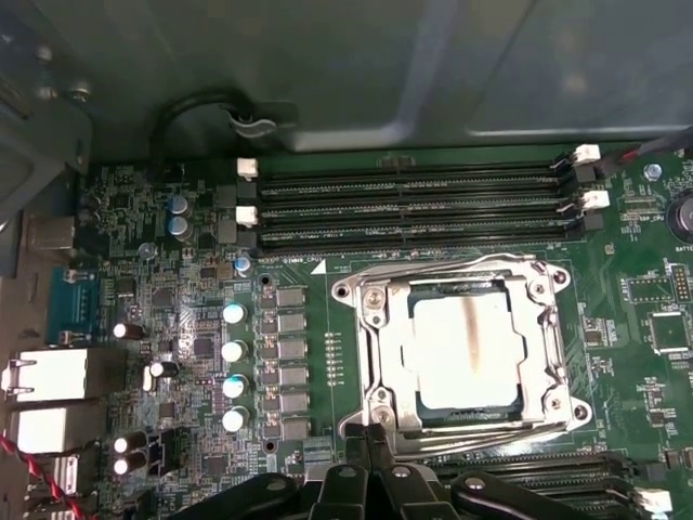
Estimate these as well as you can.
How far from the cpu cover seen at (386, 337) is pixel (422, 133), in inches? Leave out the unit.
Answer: 3.5
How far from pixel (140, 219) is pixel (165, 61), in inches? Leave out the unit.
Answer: 3.0
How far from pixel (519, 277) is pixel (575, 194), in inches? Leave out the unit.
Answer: 1.7
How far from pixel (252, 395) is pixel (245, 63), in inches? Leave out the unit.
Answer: 4.8
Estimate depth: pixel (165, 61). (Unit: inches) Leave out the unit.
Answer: 5.3
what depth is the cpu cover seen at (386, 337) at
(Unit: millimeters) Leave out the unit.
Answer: 172
